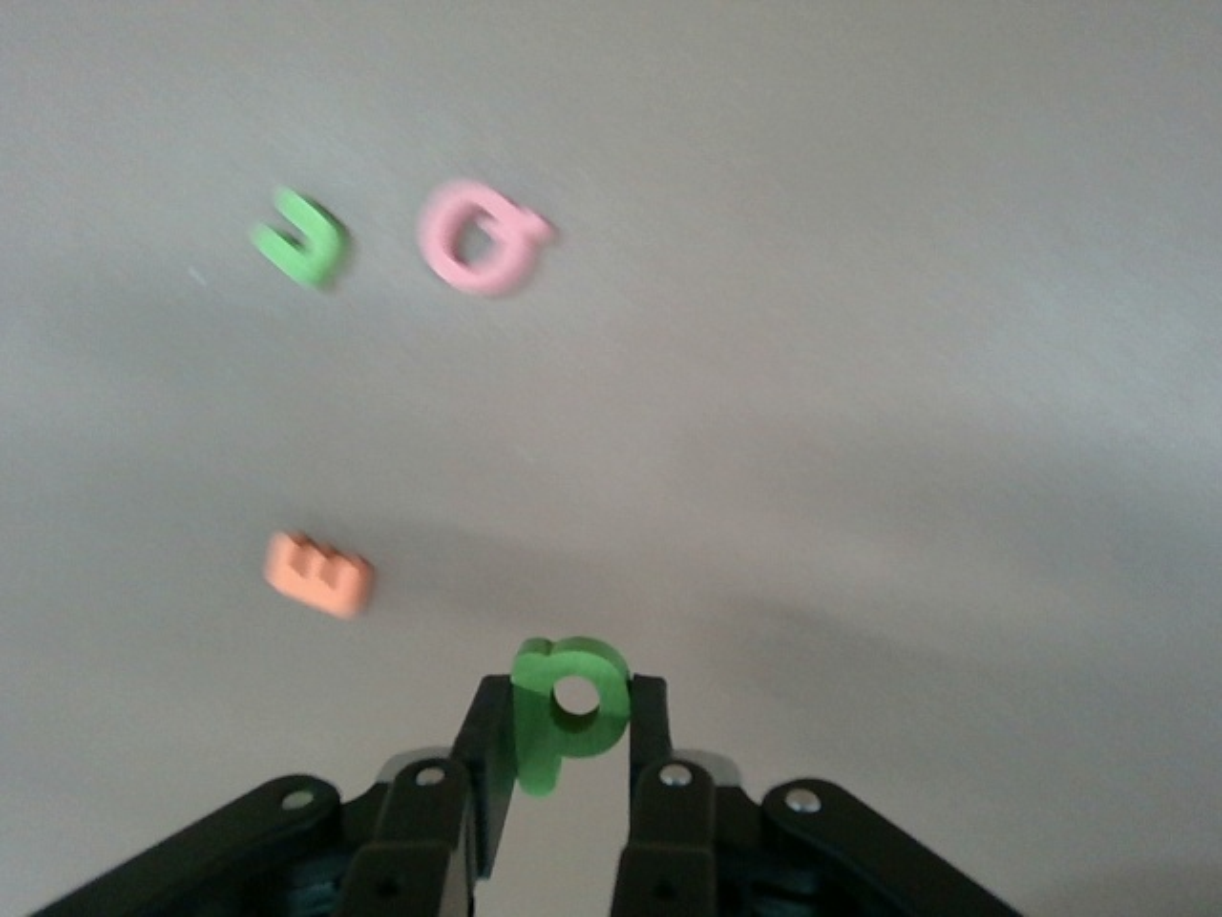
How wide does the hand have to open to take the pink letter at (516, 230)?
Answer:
3.7 centimetres
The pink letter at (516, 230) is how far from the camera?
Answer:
22.8 centimetres
